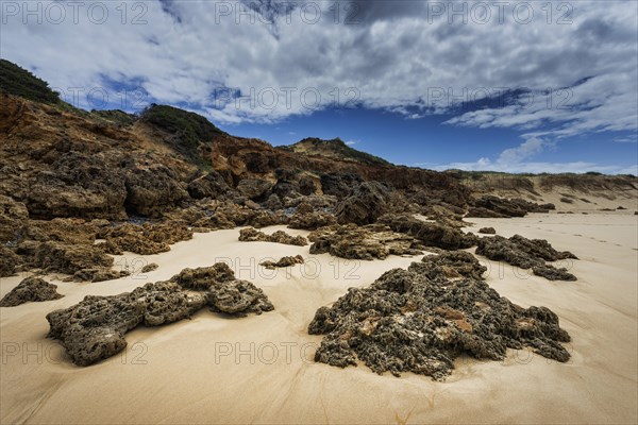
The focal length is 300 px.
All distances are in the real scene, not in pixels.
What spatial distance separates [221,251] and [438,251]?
6088 millimetres

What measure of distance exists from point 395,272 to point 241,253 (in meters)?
4.54

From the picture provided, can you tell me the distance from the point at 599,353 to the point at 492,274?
2.80 meters

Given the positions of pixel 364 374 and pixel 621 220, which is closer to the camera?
pixel 364 374

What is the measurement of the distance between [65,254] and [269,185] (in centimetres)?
1677

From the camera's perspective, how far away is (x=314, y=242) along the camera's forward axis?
355 inches

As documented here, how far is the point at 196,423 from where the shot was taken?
8.07 ft

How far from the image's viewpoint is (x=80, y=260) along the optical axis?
6.11 meters

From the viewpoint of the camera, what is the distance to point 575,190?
145 ft

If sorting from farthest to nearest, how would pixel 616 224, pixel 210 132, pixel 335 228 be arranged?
pixel 210 132 > pixel 616 224 > pixel 335 228

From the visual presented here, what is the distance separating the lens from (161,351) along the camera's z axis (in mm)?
3359

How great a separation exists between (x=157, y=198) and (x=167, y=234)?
16.3 feet

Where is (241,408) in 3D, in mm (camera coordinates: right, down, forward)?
(-680, 1731, 2615)

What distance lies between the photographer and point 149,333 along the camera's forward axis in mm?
3697

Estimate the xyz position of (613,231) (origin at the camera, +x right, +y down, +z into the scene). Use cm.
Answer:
(1553, 98, 1566)

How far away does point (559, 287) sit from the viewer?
588cm

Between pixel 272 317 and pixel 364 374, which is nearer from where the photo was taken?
pixel 364 374

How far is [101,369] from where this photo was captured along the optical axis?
10.0ft

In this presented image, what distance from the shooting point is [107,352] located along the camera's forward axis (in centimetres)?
325

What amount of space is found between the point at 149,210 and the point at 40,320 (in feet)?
34.6

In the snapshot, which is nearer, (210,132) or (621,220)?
(621,220)

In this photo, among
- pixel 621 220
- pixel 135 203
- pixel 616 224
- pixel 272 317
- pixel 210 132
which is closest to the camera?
pixel 272 317

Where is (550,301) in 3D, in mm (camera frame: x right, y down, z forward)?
(3980, 1528, 5102)
